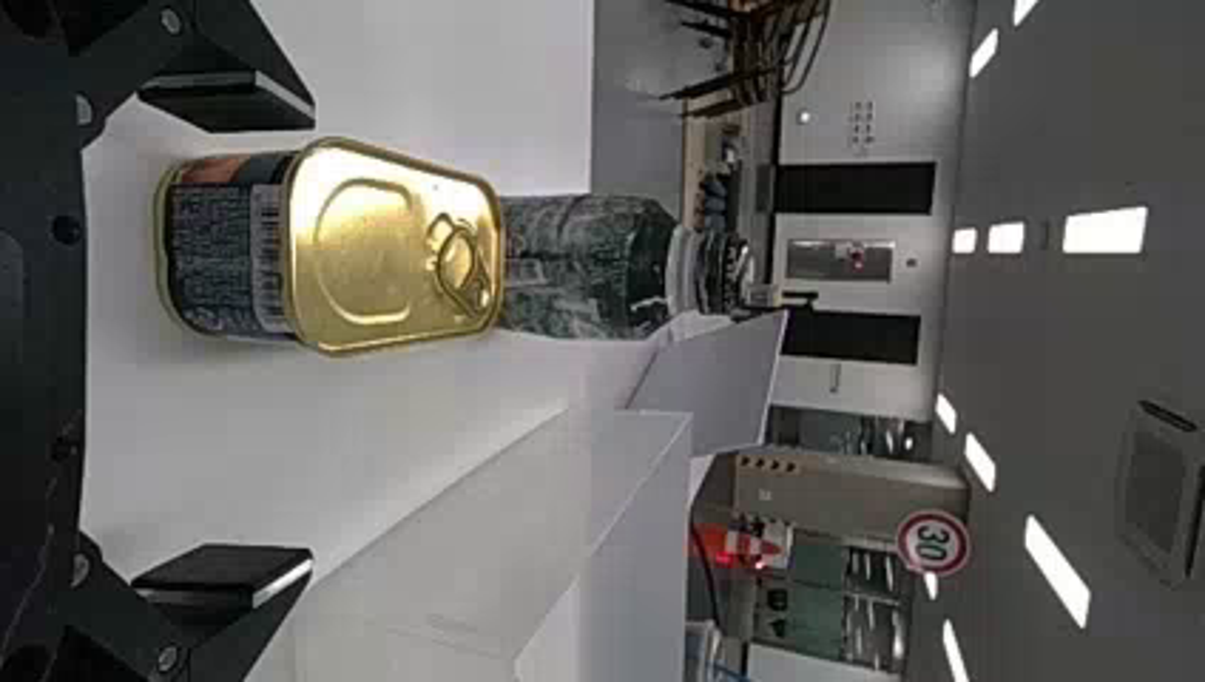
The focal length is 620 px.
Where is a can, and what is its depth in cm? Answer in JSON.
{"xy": [333, 242], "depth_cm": 16.0}
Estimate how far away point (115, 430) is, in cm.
16.2
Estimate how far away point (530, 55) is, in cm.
36.8
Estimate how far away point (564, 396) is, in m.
0.441
